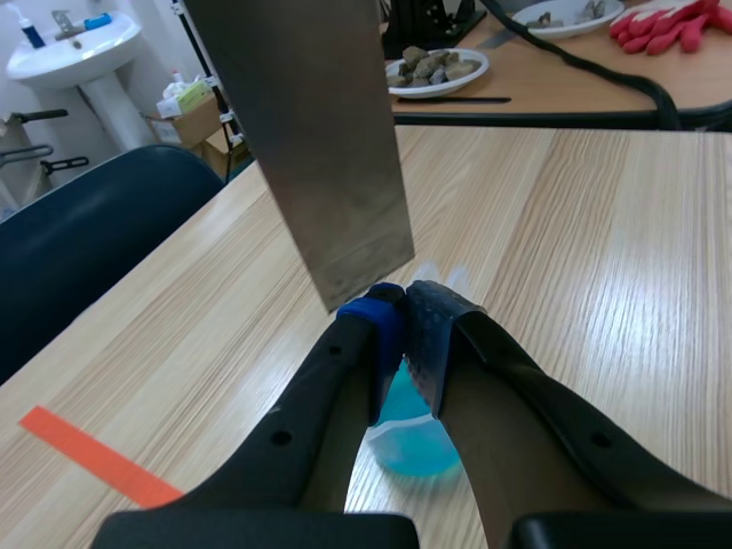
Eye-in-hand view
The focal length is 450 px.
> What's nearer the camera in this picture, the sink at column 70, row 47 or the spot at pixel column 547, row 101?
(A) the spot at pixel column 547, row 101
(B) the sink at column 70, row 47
A
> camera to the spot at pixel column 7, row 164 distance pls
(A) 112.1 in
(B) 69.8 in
B
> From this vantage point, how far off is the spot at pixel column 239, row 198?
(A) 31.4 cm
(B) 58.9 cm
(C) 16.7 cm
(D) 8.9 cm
B
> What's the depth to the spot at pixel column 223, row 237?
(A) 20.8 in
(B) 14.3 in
A
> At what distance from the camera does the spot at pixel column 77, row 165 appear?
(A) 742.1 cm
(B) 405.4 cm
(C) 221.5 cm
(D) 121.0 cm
C
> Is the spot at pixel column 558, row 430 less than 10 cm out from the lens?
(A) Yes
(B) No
A
